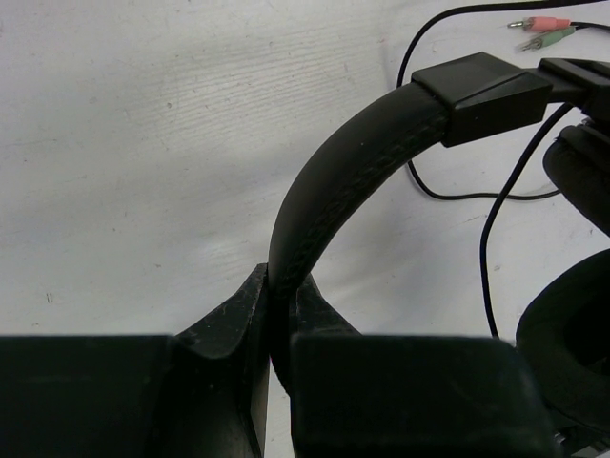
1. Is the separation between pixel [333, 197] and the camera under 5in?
yes
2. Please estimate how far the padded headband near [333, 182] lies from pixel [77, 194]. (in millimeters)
187mm
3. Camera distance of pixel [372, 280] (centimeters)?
28.4cm
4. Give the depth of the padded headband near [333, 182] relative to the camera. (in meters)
0.096m
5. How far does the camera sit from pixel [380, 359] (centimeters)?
3.2cm
